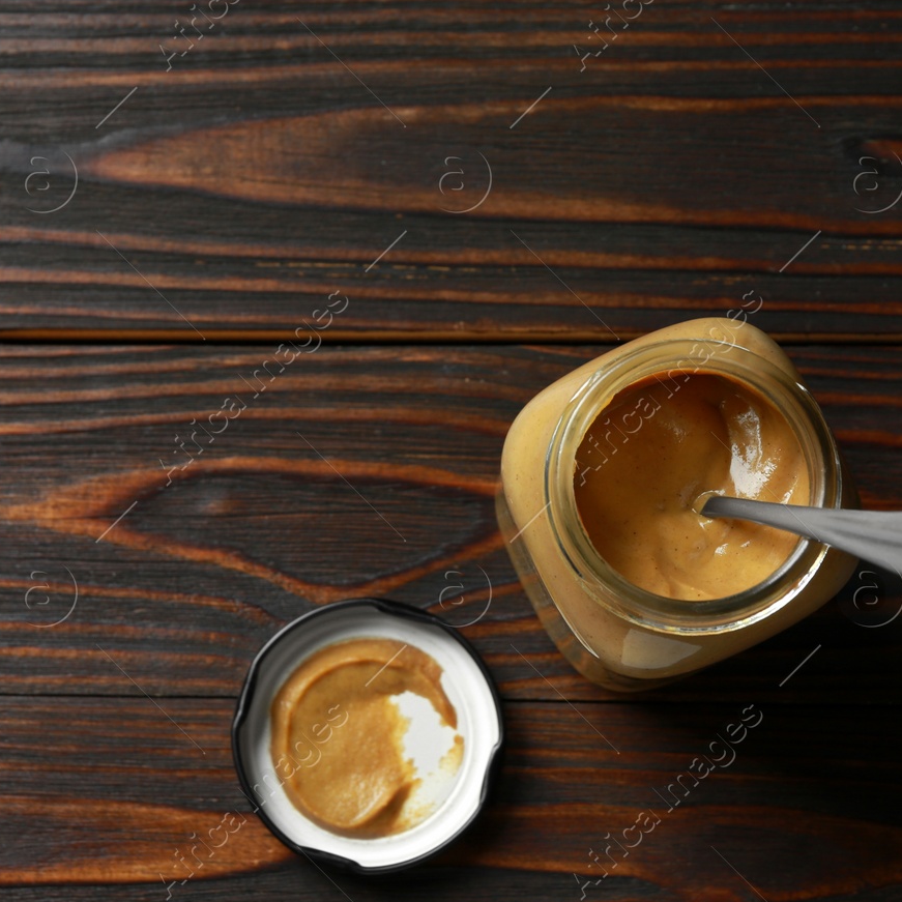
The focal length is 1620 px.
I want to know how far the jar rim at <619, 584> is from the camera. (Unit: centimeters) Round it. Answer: 35 cm
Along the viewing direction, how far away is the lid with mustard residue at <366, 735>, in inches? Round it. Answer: 16 in
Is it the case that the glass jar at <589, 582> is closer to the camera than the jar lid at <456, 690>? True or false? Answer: True
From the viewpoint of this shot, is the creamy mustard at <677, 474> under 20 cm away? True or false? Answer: False
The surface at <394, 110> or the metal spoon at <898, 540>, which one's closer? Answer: The metal spoon at <898, 540>
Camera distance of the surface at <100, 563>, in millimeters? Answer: 424 mm
